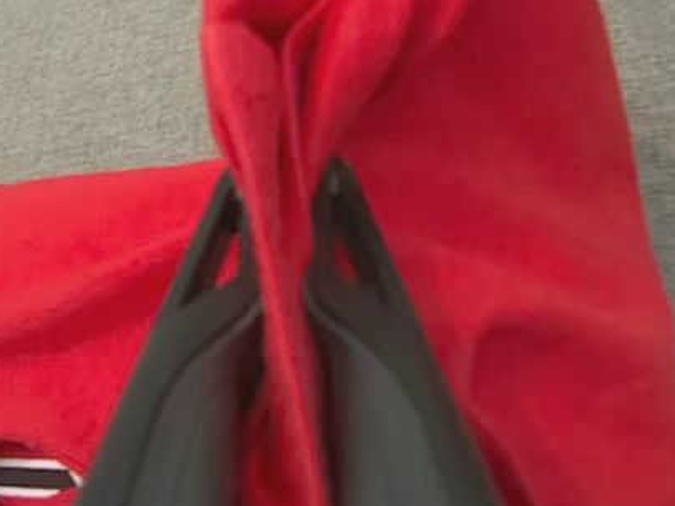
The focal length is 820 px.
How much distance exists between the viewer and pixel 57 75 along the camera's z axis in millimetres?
261

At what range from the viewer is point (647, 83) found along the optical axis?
0.604ft

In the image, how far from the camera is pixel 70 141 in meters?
0.25

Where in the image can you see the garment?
(453, 19)

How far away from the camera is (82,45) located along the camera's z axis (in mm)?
262

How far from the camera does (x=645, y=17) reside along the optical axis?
0.19 m
